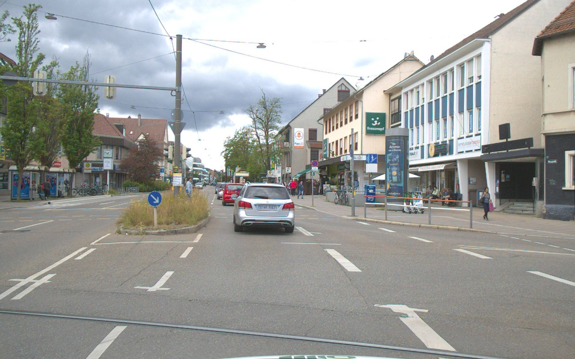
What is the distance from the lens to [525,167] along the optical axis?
29.7 metres

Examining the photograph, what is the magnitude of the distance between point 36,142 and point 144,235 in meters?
28.4

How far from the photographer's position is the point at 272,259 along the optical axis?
908 cm

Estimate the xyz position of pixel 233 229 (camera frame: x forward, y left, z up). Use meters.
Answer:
(14.64, 1.78, -1.54)

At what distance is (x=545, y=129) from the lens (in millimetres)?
24195

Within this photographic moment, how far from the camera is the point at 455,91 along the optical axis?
33446mm

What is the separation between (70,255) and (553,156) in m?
22.8

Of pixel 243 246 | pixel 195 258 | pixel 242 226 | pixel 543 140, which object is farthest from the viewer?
pixel 543 140

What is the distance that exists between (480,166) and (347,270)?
28.2m

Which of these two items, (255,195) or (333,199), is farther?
(333,199)

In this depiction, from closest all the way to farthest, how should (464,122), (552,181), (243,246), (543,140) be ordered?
(243,246) → (552,181) → (543,140) → (464,122)

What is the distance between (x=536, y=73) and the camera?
99.0 ft

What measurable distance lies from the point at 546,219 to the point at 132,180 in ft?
202

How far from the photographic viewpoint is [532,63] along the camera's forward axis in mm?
30186

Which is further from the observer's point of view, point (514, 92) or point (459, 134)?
point (459, 134)

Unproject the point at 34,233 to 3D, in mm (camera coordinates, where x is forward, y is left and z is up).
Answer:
(13479, 7188, -1507)

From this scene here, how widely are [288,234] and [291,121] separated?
6232cm

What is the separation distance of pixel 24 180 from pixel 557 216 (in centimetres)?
3632

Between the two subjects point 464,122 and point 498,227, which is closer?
point 498,227

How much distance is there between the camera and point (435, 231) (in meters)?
16.0

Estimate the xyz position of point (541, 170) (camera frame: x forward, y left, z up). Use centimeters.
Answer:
(2495, -1283, 29)

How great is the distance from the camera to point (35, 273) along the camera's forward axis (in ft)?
25.1

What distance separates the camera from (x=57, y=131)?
42.6m
